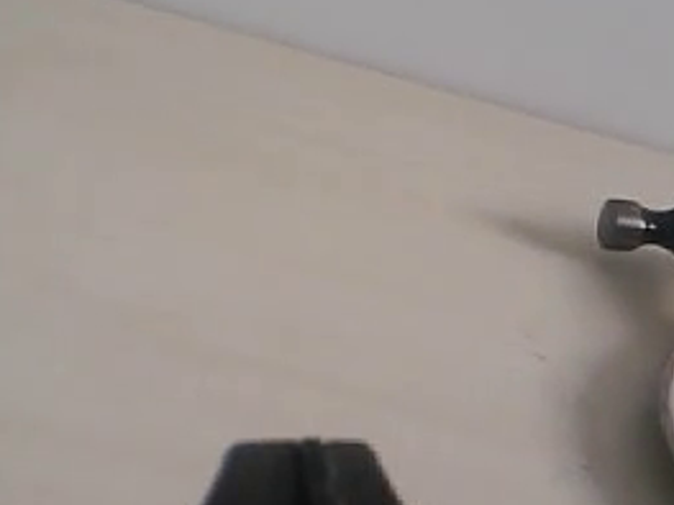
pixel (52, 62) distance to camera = 0.634 m
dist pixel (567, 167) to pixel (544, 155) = 0.015 m
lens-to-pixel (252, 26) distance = 0.713 m
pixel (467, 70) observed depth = 0.712 m
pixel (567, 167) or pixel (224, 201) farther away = pixel (567, 167)
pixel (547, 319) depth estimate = 0.541 m
